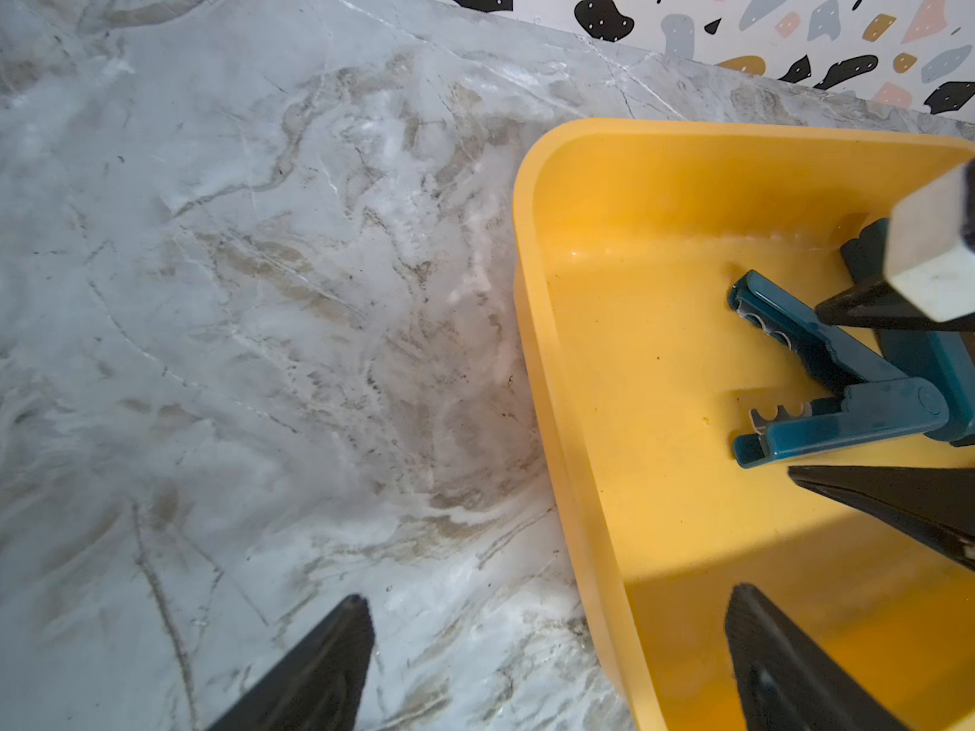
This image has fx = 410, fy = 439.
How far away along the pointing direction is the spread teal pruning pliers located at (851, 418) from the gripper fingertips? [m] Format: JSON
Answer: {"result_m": 0.108}
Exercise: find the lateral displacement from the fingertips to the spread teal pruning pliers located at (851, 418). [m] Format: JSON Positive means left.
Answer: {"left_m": -0.151}
